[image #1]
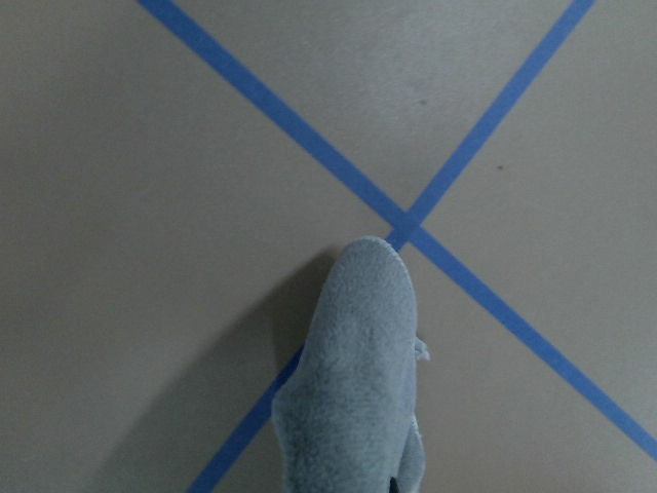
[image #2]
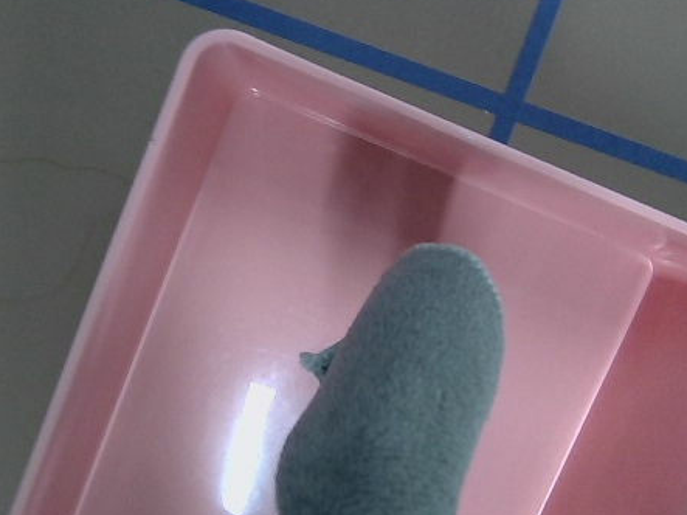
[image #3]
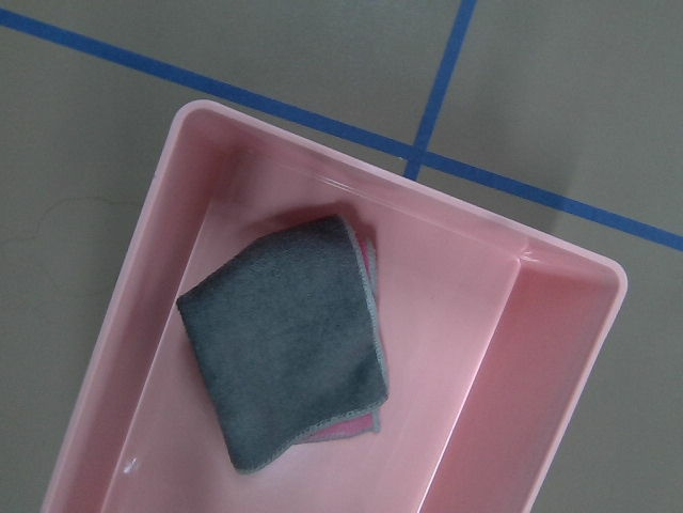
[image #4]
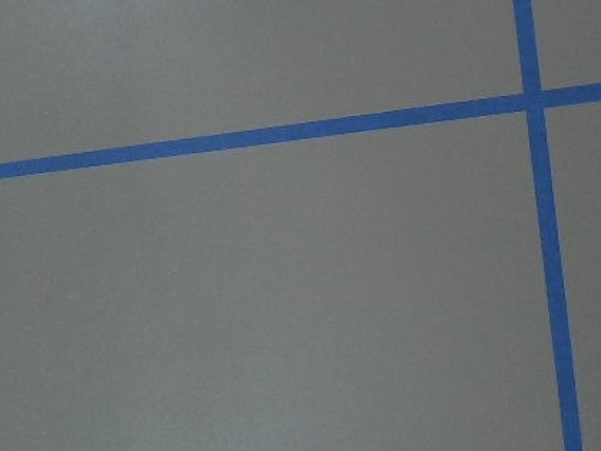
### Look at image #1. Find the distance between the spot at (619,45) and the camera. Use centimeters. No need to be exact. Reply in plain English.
Around 26 cm.

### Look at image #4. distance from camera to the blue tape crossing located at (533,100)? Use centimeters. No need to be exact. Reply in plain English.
Around 36 cm.

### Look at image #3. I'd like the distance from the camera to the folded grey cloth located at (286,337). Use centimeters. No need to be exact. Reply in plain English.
Maybe 33 cm.

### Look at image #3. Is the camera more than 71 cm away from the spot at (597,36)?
No.

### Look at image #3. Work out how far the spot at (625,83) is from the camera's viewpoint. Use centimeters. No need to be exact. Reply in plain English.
35 cm.

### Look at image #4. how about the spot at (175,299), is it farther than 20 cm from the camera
Yes.

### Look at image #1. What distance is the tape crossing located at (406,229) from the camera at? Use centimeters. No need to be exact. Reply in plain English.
It's 23 cm away.

